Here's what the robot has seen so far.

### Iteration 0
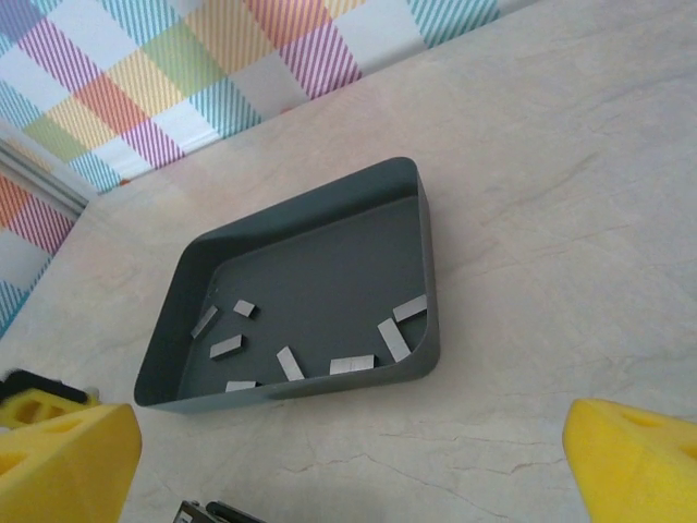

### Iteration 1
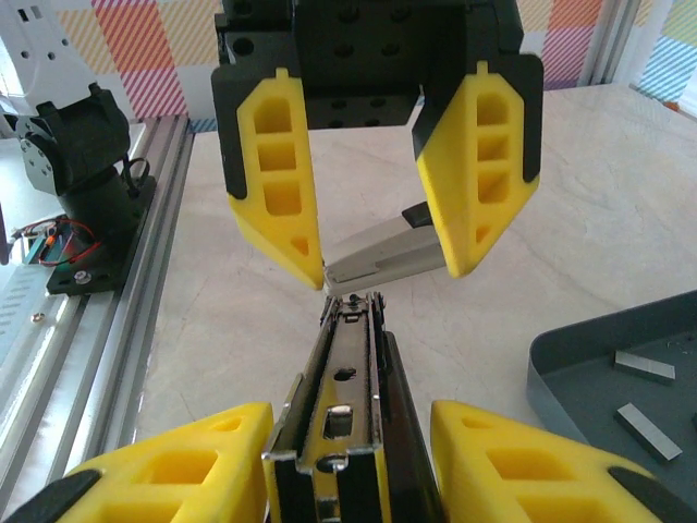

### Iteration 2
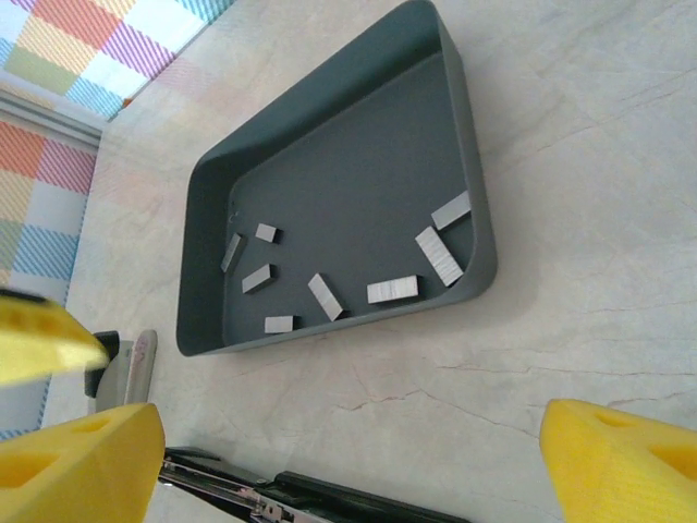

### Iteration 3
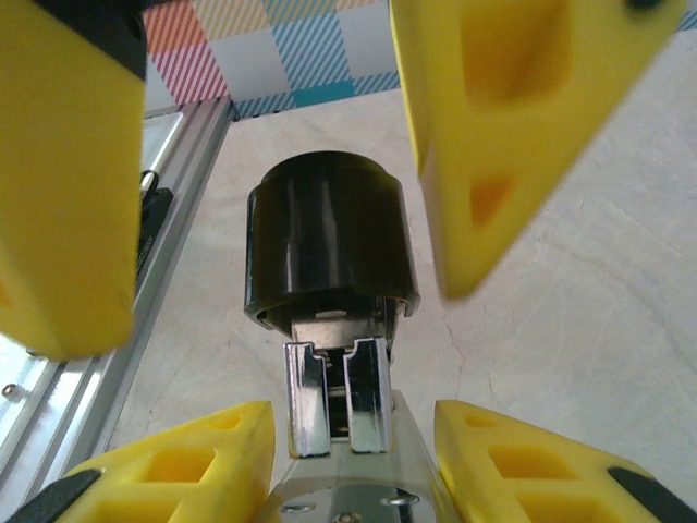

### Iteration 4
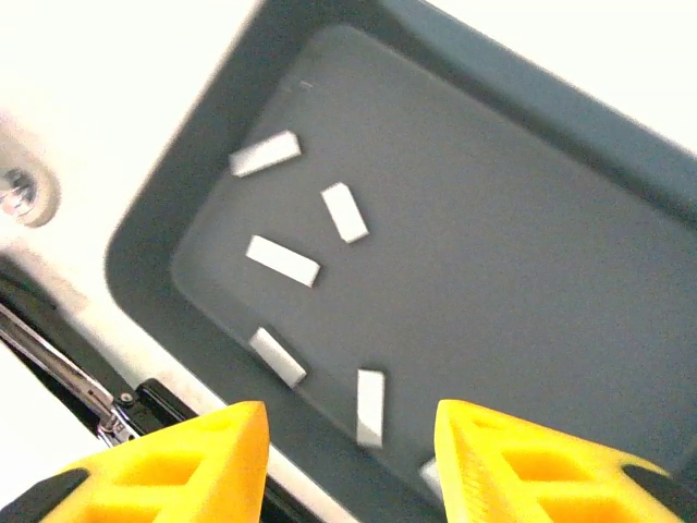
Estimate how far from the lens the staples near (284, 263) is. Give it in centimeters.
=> around 21.4 cm
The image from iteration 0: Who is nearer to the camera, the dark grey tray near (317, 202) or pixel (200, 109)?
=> the dark grey tray near (317, 202)
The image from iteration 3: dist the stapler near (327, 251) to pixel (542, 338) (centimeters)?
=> around 24.6 cm
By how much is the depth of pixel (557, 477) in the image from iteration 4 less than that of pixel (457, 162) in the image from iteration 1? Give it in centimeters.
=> 7.0 cm
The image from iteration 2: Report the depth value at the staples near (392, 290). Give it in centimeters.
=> around 25.4 cm
